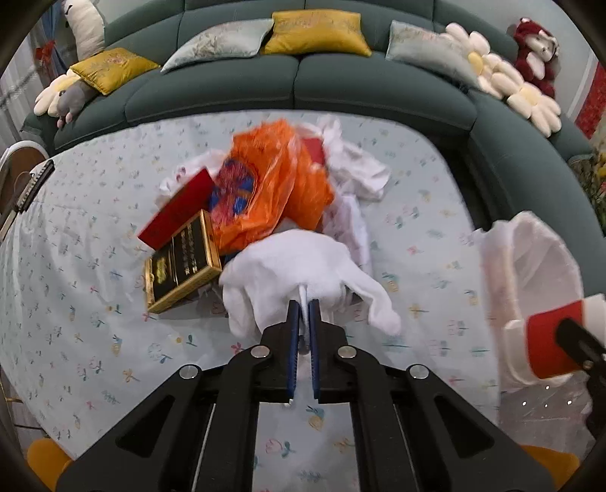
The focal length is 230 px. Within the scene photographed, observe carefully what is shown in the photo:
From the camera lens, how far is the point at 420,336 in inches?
6.96

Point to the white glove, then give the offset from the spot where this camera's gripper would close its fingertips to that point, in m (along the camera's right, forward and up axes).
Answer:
(299, 257), offset (-0.002, 0.015, 0.027)

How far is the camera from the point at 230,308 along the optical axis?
15.3cm

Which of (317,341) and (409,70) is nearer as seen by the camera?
(317,341)

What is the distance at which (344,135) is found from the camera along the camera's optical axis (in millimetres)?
317

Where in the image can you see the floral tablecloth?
(76,265)

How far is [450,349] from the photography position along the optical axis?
6.62 inches

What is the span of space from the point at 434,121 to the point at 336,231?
0.770m

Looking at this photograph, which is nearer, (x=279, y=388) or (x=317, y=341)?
(x=279, y=388)

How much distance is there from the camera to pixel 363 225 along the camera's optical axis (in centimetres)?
21.0

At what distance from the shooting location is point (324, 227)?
21.0cm

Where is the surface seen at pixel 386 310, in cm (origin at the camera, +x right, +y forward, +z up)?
(5.4, 14.2, -4.2)

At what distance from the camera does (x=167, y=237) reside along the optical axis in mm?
191

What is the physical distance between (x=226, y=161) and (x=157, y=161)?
184mm

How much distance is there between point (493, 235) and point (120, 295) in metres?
0.435

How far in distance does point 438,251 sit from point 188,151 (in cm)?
35.8

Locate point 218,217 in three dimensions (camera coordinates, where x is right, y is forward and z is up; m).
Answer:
(-0.077, 0.199, 0.026)

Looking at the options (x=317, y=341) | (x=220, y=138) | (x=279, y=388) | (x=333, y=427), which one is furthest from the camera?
(x=220, y=138)

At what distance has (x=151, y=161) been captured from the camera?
0.291m

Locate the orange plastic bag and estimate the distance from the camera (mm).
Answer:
[273,193], 165 mm

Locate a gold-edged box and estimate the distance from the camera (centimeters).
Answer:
[182,261], 16.9 centimeters
